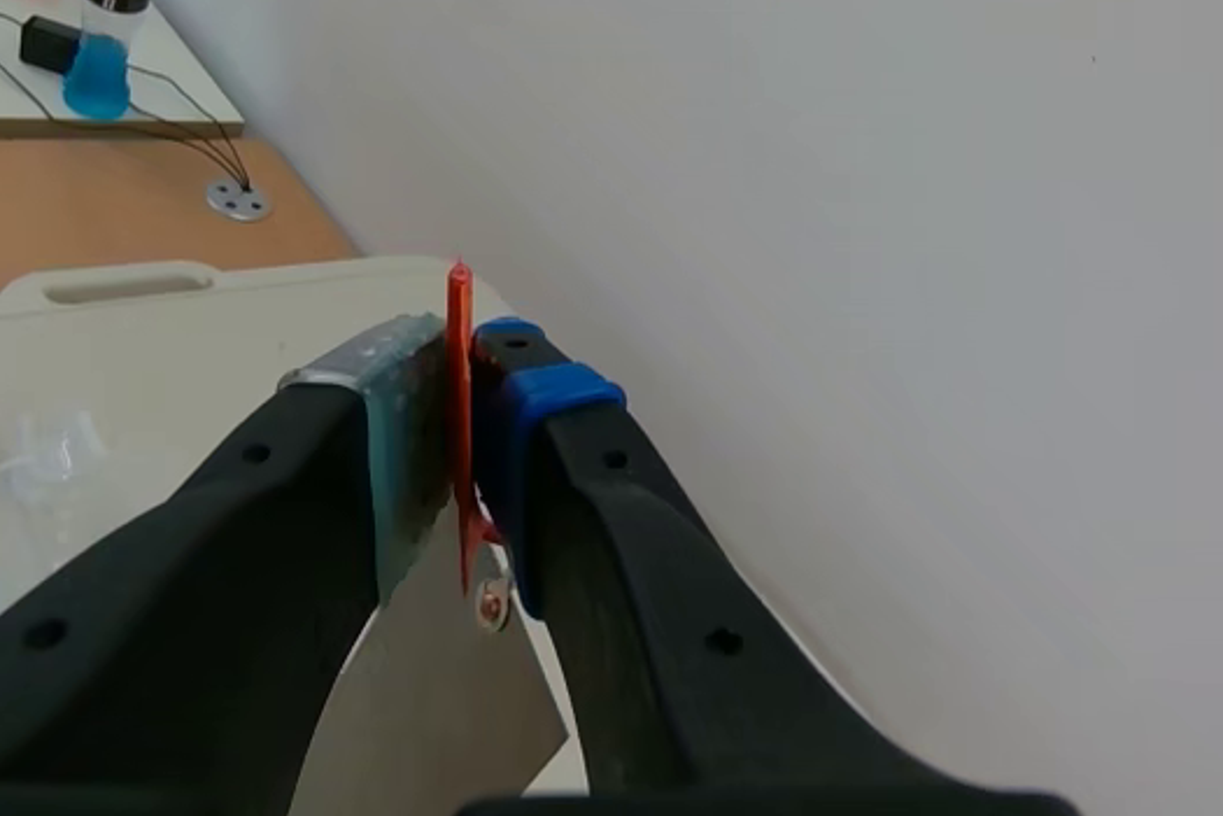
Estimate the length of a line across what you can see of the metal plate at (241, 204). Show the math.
Physical span ≈ 7.2 cm
Endpoints: (207, 188), (267, 214)
Apparent span = √((267 - 207)² + (214 - 188)²) = 65 px
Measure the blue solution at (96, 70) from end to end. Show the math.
Physical span ≈ 8.9 cm
Endpoints: (96, 36), (96, 117)
Apparent span = 117 - 36 = 81 px
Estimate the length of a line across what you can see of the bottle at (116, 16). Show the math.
Physical span ≈ 5.9 cm
Endpoints: (82, 9), (139, 21)
Apparent span = √((139 - 82)² + (21 - 9)²) = 58 px
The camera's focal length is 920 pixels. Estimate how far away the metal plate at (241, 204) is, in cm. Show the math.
Depth = focal length · physical span / apparent span = 920 · 7.2 / 65 = 101.9 cm
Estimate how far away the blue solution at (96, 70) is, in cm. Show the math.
Depth = focal length · physical span / apparent span = 920 · 8.9 / 81 = 101.1 cm
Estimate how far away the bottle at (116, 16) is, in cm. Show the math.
Depth = focal length · physical span / apparent span = 920 · 5.9 / 58 = 93.6 cm
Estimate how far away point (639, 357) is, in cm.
81.5
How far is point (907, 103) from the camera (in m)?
0.621
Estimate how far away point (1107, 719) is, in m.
0.598
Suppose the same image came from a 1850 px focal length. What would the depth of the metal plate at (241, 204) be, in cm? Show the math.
Depth = focal length · physical span / apparent span = 1850 · 7.2 / 65 = 204.9 cm
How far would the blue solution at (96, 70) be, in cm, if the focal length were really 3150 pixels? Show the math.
Depth = focal length · physical span / apparent span = 3150 · 8.9 / 81 = 346.1 cm
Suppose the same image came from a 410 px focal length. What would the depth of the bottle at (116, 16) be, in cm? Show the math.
Depth = focal length · physical span / apparent span = 410 · 5.9 / 58 = 41.7 cm
